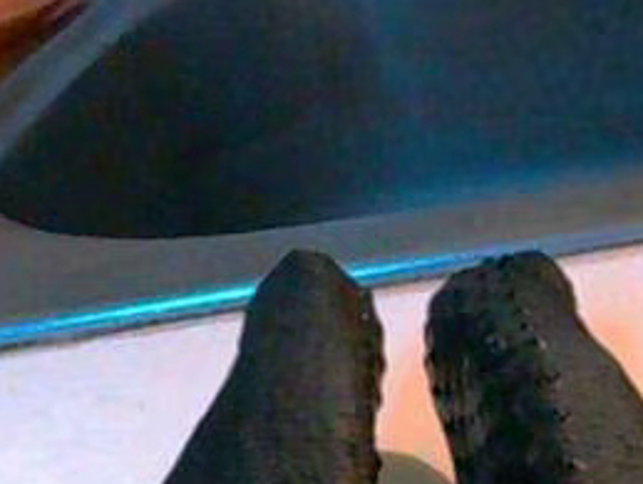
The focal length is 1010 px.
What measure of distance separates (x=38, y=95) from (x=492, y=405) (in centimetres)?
28.8

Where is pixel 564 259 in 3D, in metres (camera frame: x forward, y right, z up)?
(0.149, 0.037, -0.002)

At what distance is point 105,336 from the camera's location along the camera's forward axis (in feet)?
0.536

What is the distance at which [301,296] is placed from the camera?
9.2cm

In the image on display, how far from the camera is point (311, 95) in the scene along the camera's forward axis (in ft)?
1.641

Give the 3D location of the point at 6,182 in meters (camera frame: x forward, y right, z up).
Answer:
(0.280, -0.088, 0.017)

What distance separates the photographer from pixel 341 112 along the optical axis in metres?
0.507

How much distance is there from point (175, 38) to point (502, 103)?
171 millimetres

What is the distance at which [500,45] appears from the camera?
49.9 cm

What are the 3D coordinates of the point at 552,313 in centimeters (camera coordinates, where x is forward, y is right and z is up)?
(8.7, 2.0, -0.6)

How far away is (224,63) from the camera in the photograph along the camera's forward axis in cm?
47.1

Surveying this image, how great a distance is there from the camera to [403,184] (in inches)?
20.46

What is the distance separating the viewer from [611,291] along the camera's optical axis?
0.458ft

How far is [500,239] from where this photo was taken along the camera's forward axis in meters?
0.156
